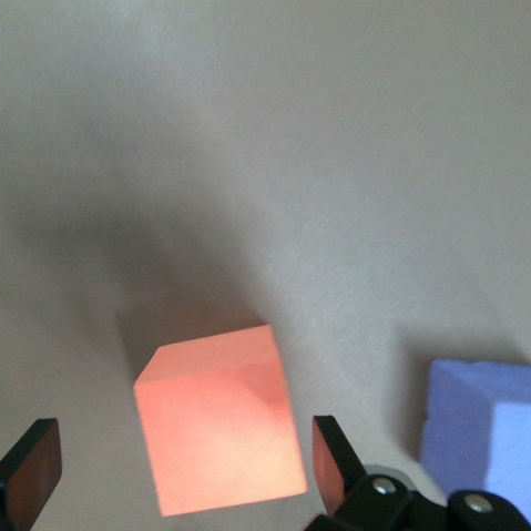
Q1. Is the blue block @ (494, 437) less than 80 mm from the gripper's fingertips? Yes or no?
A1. no

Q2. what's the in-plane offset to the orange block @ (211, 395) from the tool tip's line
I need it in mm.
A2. 9 mm right; 7 mm up

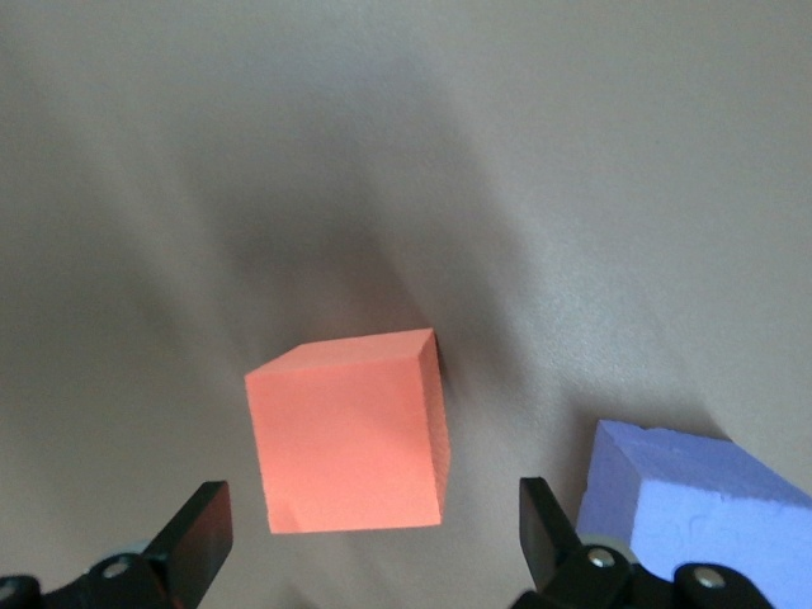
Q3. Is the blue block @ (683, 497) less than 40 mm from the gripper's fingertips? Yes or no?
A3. no

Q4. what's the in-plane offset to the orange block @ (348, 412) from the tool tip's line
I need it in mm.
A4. 8 mm left; 27 mm up

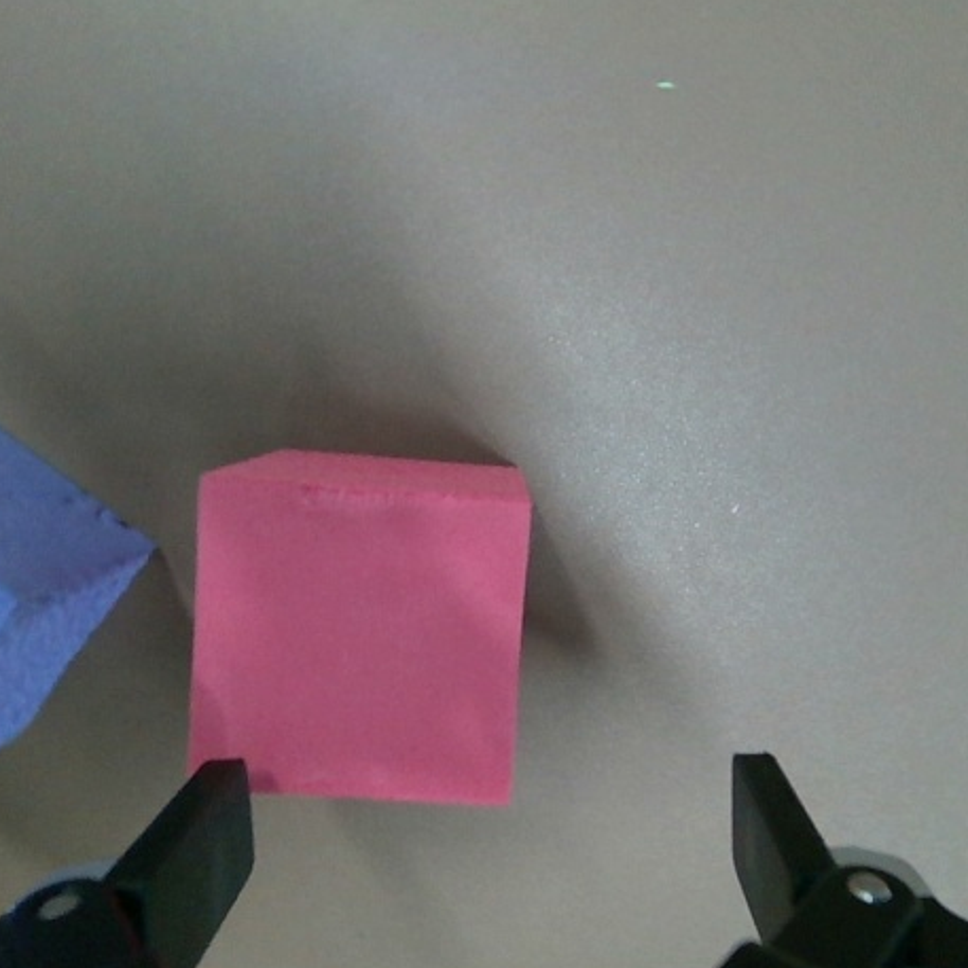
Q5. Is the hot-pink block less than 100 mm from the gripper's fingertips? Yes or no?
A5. yes

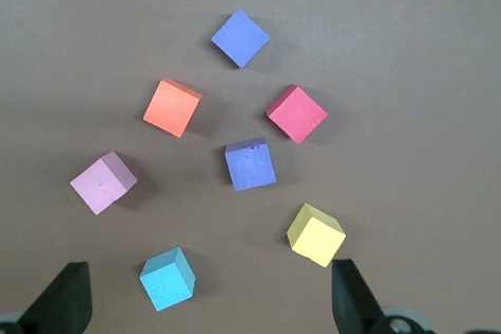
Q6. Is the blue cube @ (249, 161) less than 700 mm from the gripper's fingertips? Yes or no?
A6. yes

